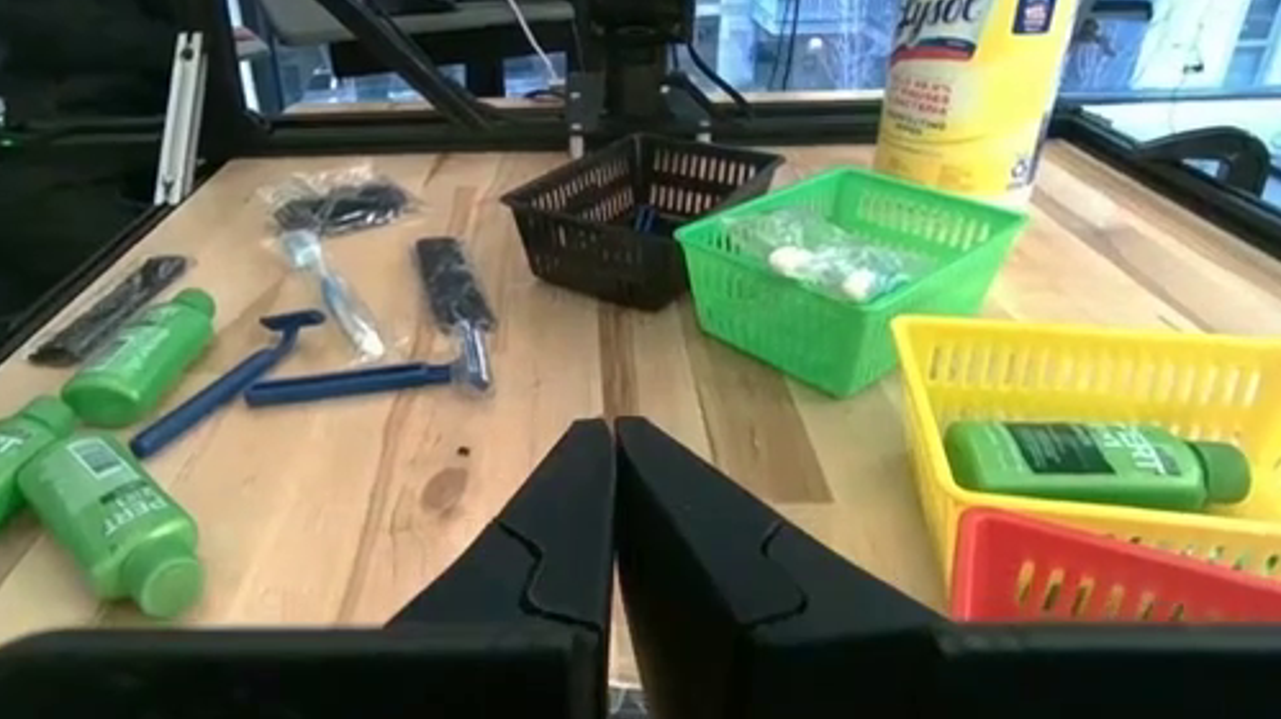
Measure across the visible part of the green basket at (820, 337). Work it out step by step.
Physical size ≈ 17.1 cm
Opposite edges: (706, 333), (1020, 214)
Size in the image = √((1020 − 706)² + (333 − 214)²) = 336 px
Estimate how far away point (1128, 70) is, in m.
3.42
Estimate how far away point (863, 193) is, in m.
0.49
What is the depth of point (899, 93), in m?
0.57
